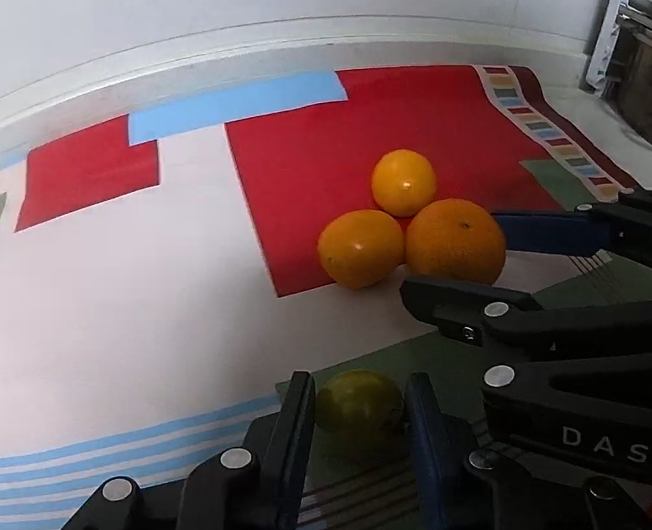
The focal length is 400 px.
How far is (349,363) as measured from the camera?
0.147 m

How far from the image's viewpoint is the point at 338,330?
0.156 metres

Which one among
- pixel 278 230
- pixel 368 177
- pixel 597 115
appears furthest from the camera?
pixel 597 115

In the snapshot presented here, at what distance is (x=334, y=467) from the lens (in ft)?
0.391

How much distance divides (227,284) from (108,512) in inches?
4.71

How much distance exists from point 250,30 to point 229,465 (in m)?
0.296

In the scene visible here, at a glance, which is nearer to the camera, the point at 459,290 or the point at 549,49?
the point at 459,290

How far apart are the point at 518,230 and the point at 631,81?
345 mm

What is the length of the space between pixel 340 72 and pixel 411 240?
0.193 metres

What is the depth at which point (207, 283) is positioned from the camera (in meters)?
0.173

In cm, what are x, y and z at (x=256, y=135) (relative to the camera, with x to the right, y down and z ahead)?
(-4.6, -8.4, 25.0)

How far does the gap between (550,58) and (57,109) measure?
18.57 inches

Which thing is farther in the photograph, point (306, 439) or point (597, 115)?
point (597, 115)

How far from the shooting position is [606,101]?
1.202 ft

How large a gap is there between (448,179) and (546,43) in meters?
0.289

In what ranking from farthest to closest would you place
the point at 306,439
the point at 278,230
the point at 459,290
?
the point at 278,230, the point at 459,290, the point at 306,439

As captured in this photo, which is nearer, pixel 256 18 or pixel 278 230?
pixel 278 230

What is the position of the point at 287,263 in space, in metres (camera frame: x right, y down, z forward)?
(-0.018, -0.001, 0.181)

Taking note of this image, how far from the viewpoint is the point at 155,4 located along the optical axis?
0.227 metres

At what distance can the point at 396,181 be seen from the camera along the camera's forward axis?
0.610 ft

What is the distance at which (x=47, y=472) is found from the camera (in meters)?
0.109

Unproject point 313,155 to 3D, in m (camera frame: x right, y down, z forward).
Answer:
(-0.008, -0.066, 0.235)

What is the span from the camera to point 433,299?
0.438ft
